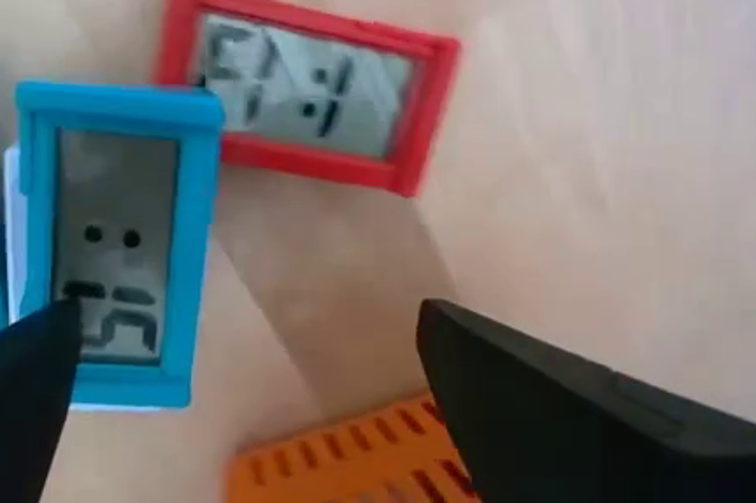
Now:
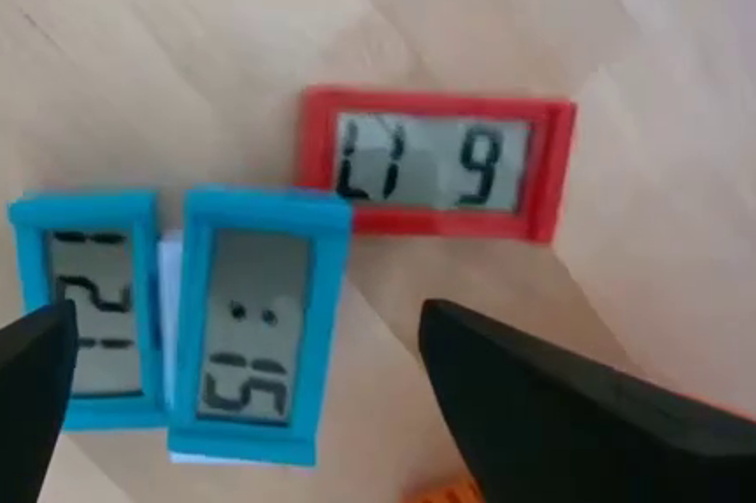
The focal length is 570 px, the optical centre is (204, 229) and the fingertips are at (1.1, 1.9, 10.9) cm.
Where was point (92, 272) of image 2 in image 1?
out of view
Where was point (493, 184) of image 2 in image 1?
[365, 123]
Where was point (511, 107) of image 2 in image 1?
[394, 35]
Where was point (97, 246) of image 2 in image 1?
out of view
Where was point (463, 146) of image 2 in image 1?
[338, 72]
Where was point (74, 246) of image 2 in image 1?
out of view
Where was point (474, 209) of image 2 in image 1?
[342, 149]
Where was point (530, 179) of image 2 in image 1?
[404, 123]
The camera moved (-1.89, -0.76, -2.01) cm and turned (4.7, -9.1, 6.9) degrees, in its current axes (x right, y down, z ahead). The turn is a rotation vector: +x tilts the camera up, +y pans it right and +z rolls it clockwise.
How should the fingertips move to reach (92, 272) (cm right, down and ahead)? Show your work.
Same point in image 1: out of view, so can't triangulate
Estimated depth ≈ 14.5 cm
Right of the camera = (x − centre x) × depth / focal length = (92 − 204) × 14.5 / 570 = -2.8 cm
Down from the camera = (y − centre y) × depth / focal length = (272 − 229) × 14.5 / 570 = 1.1 cm
From the fingertips = (right, down, depth) − fingertips = (-2.8, 1.1, 14.5) − (1.1, 1.9, 10.9) = (-3.9, -0.8, 3.6) cm
Would closing now pinch that exact spot? no
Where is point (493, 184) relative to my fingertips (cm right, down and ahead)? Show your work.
Same point in image 1: (365, 123)
Lens distortion: small
Without the rotation = (365, 123) rotated by (-4.7, 9.1, -6.9) degrees = (453, 141)
Parallax in y = 141 − 184 = -43 px
Pixels from centre = 141 − 229 = -88 px
Depth = (focal length × move down − pixels from centre × move ahead) / parallax = (570 × (-0.76) − (-88) × (-2.01)) / (-43) = (-433.2 − 176.88) / (-43) = -610.08 / (-43) = 14.2 cm
Right of the camera = (x − centre x) × depth / focal length = (493 − 204) × 14.2 / 570 = 7.2 cm
Down from the camera = (y − centre y) × depth / focal length = (184 − 229) × 14.2 / 570 = -1.1 cm
From the fingertips = (right, down, depth) − fingertips = (7.2, -1.1, 14.2) − (1.1, 1.9, 10.9) = (6.1, -3.0, 3.3) cm
Would closing now pinch that exact spot? no
